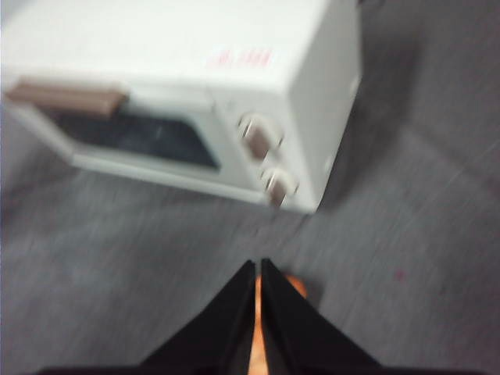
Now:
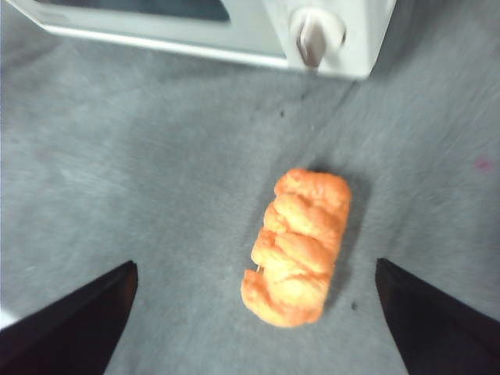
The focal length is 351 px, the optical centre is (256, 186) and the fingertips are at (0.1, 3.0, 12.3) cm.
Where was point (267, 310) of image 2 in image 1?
out of view
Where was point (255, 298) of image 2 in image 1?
out of view
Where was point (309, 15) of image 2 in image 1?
[274, 173]
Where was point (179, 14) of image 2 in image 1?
[183, 159]
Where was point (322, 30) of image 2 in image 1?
[282, 182]
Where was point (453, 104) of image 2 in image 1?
[377, 232]
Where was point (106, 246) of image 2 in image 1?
[104, 336]
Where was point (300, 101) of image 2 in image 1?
[270, 223]
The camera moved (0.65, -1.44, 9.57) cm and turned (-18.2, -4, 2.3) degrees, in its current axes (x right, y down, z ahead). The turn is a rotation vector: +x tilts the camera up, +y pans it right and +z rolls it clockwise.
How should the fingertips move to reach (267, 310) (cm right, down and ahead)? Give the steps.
Same point in image 1: out of view, so can't triangulate
Depth by eye ≈ 22.9 cm
Right of the camera = (x − centre x) × depth ÷ focal length = (267 − 256) × 22.9 ÷ 351 = 0.7 cm
Down from the camera = (y − centre y) × depth ÷ focal length = (310 − 186) × 22.9 ÷ 351 = 8.1 cm
From the fingertips = (right, down, depth) − fingertips = (0.7, 8.1, 22.9) − (0.1, 3.0, 12.3) = (0.6, 5.1, 10.6) cm
Between the fingers? no
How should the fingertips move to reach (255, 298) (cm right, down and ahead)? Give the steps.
Same point in image 1: out of view, so can't triangulate
Depth by eye ≈ 23.4 cm
Right of the camera = (x − centre x) × depth ÷ focal length = (255 − 256) × 23.4 ÷ 351 = -0.1 cm
Down from the camera = (y − centre y) × depth ÷ focal length = (298 − 186) × 23.4 ÷ 351 = 7.5 cm
From the fingertips = (right, down, depth) − fingertips = (-0.1, 7.5, 23.4) − (0.1, 3.0, 12.3) = (-0.2, 4.5, 11.1) cm
Between the fingers? no
